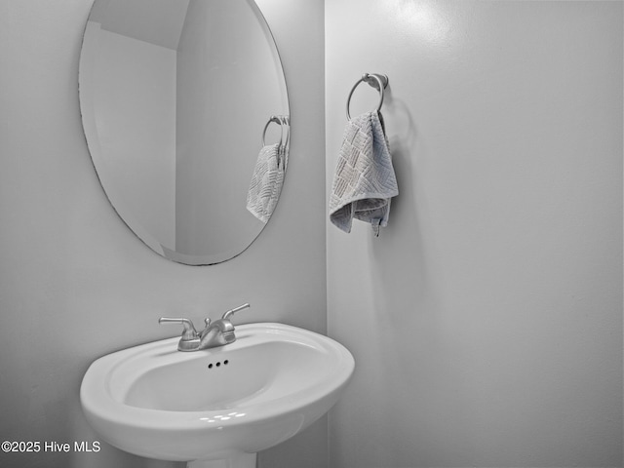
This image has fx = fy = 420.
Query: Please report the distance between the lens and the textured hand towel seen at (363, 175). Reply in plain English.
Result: The photo places the textured hand towel seen at (363, 175) at a depth of 103.9 centimetres.
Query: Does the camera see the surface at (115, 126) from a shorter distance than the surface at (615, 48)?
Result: no
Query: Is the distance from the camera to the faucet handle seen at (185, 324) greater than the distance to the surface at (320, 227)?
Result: no
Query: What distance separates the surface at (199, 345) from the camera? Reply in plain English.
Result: In camera coordinates, the surface at (199, 345) has a depth of 99.9 centimetres.
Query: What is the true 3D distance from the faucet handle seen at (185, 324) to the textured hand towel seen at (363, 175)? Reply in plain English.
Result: A straight line from the faucet handle seen at (185, 324) to the textured hand towel seen at (363, 175) would be 55.7 centimetres long.
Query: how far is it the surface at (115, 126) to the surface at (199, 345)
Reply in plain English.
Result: As the crow flies, the surface at (115, 126) to the surface at (199, 345) is 54.7 centimetres.
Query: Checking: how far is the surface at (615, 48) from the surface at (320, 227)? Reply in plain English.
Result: A string stretched from the surface at (615, 48) to the surface at (320, 227) would measure 86.0 centimetres.
